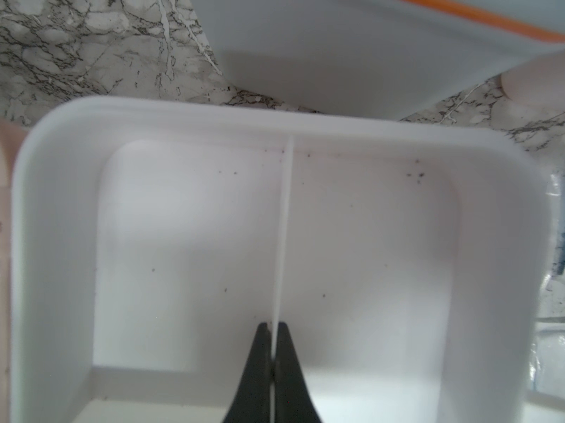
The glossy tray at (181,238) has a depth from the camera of 3.8 in.
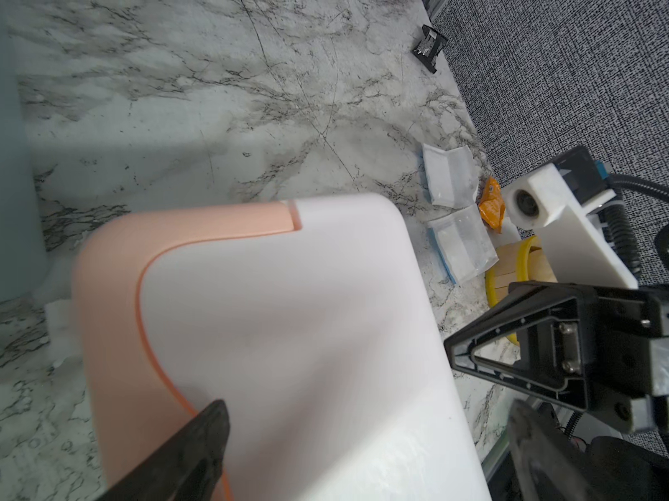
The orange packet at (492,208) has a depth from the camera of 18.1 in.
